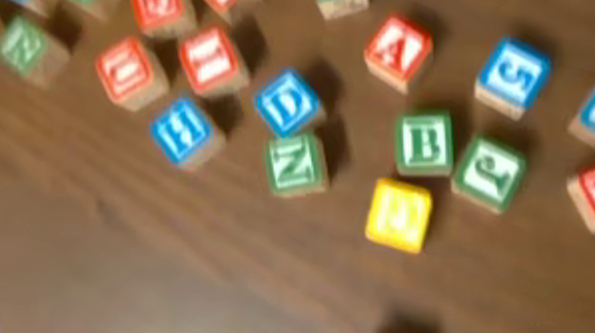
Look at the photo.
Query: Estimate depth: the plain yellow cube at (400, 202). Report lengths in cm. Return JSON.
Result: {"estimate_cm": 35.1}
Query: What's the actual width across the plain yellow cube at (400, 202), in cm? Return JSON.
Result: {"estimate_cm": 3.0}
